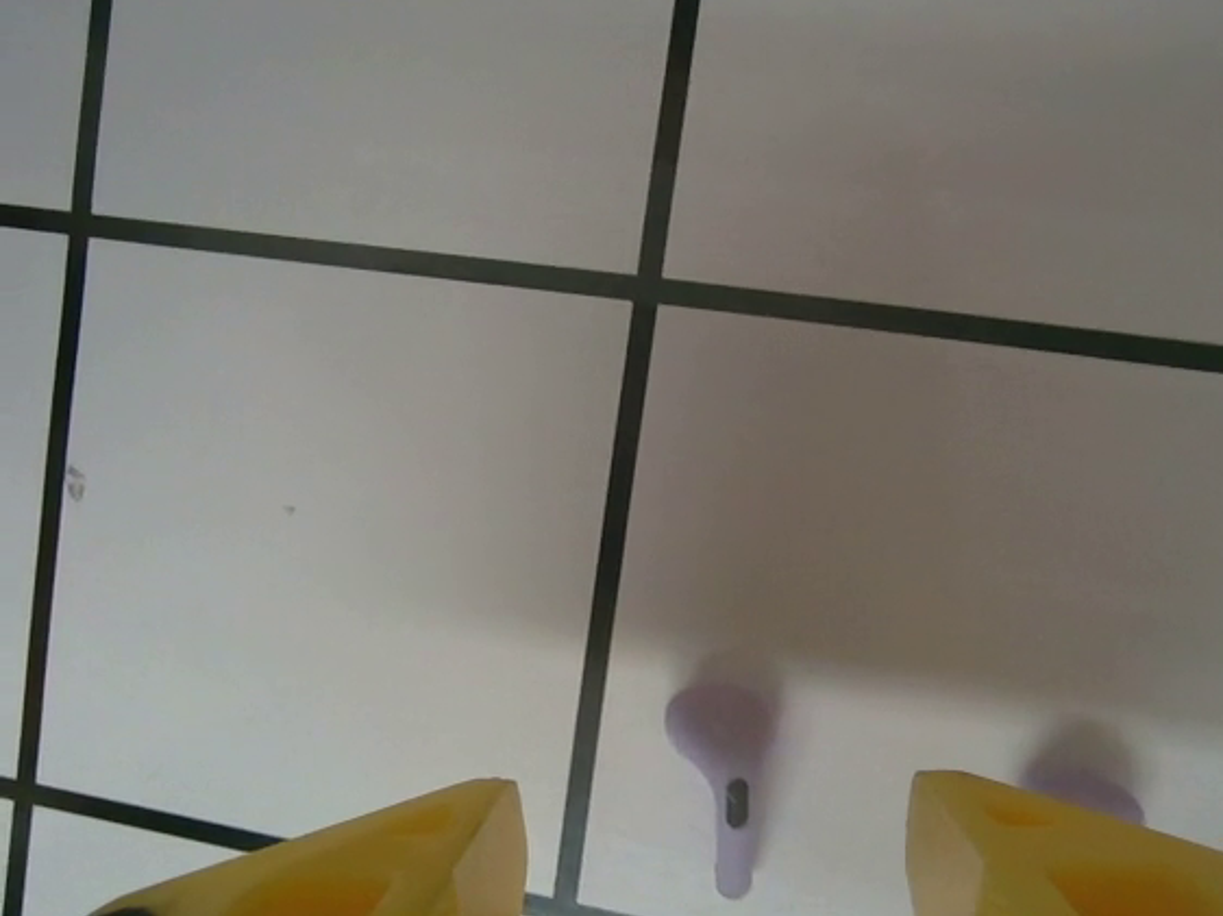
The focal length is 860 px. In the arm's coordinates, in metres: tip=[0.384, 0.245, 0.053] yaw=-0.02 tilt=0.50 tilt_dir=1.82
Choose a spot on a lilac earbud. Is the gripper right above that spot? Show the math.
Lilac earbud: at (723, 771)
Spot straight below the gripper: (749, 730)
Error right in the picture ≈ -0.005 m
Error up in the picture ≈ -0.006 m
Picture right, in the arm's axes = (cos(yaw), sin(yaw)) = (cos(-0.02), sin(-0.02)) = (1.000, -0.020)
Picture up, in the arm's axes = (-sin(yaw), cos(yaw)) = (0.020, 1.000)
Move = error right × picture right + error up × picture up = -0.005 × (1.000, -0.020) + (-0.006) × (0.020, 1.000) = (-0.005, -0.006) m
Target = tip + move = (0.384, 0.245) + (-0.005, -0.006) = (0.379, 0.239) m
Distance to move = √((-0.005)² + (-0.006)²) = 0.008 m
Lined up (within 0.02 m)? 0.008 < 0.02, so yes
